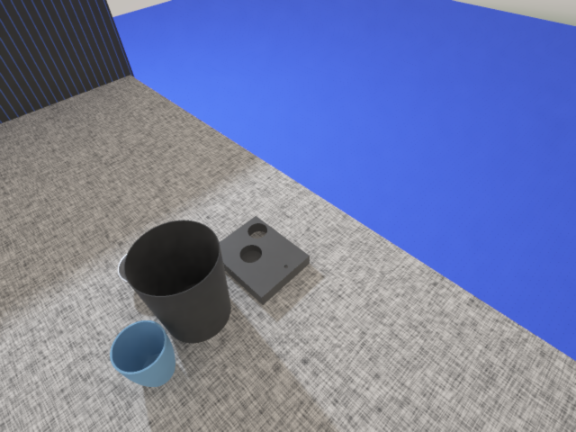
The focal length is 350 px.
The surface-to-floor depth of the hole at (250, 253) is 0.8 inches.
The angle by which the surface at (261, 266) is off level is 0°.
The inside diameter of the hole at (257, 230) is 1.6 inches.
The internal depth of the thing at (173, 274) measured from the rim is 6.4 inches.
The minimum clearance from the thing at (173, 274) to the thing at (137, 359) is 0.3 inches.
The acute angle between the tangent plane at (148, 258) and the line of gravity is 3°.
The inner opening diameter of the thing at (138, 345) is 2.8 inches.
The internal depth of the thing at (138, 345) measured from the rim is 3.5 inches.
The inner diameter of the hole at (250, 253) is 1.7 inches.
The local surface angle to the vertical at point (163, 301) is 3°.
